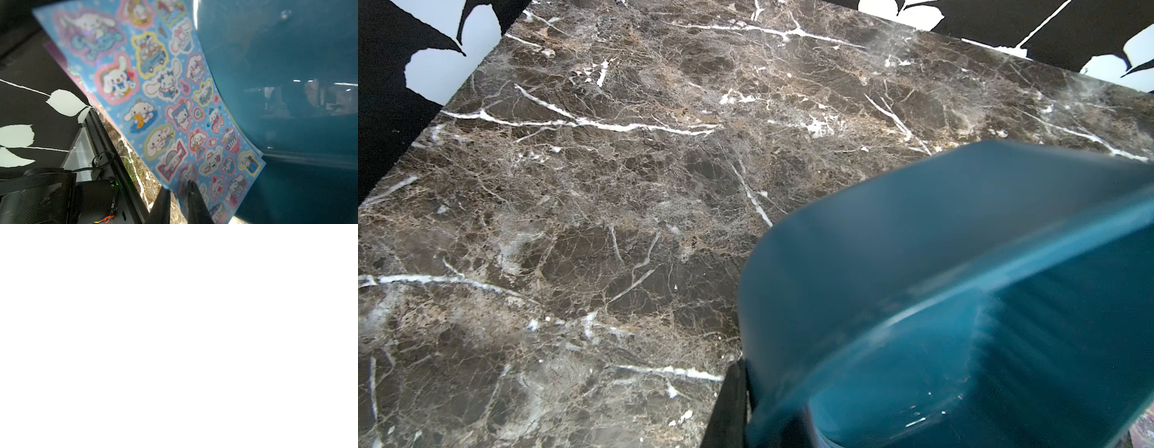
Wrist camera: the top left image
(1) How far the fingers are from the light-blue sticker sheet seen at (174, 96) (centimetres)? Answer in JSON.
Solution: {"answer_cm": 6.3}
